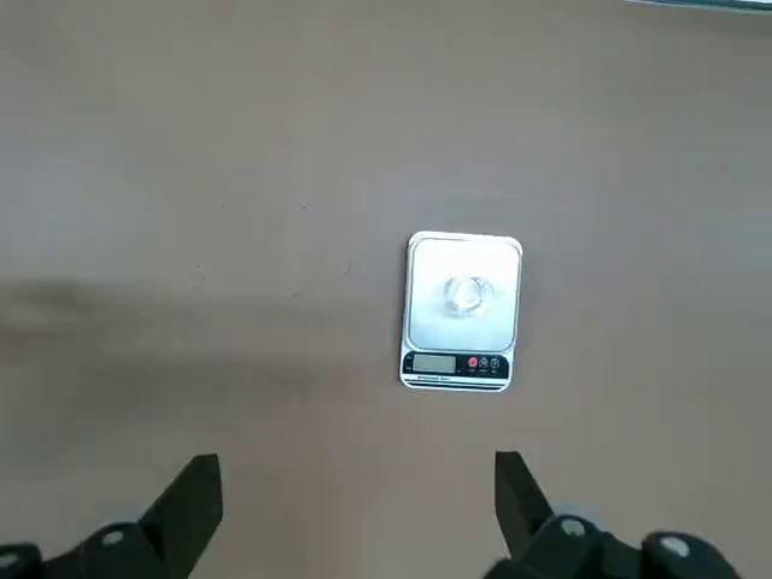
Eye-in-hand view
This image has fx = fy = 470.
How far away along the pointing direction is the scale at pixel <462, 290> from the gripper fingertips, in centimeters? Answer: Approx. 43.3 centimeters.
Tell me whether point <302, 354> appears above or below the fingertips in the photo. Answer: Above.
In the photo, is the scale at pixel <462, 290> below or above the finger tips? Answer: Above.
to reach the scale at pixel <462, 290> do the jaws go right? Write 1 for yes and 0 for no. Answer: 1
